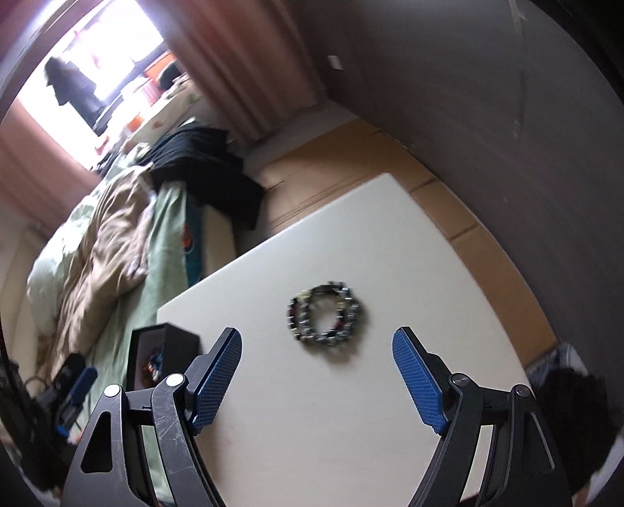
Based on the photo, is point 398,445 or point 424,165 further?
point 424,165

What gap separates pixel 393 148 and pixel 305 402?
3.421 feet

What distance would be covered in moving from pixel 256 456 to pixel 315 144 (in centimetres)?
131.2

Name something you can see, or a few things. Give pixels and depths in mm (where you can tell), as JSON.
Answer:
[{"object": "bracelet", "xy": [328, 318]}, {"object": "box", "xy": [164, 361], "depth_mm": 224}]

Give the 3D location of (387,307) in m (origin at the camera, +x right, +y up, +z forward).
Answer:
(0.066, -0.037, 0.215)

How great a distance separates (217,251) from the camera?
730 millimetres

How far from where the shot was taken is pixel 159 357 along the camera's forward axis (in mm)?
260

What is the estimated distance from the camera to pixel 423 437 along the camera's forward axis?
14.8 cm

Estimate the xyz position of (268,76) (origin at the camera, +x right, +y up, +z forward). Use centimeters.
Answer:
(-28.7, 116.4, 109.0)

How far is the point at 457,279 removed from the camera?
194 millimetres

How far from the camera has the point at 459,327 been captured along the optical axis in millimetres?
176

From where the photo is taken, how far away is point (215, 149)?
942 millimetres

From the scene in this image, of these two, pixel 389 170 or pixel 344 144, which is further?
pixel 344 144

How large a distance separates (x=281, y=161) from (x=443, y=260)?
1206mm

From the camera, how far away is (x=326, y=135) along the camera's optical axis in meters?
1.177

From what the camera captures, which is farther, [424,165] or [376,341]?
[424,165]

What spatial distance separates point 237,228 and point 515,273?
1.125m

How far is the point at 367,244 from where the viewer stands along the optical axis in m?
0.254
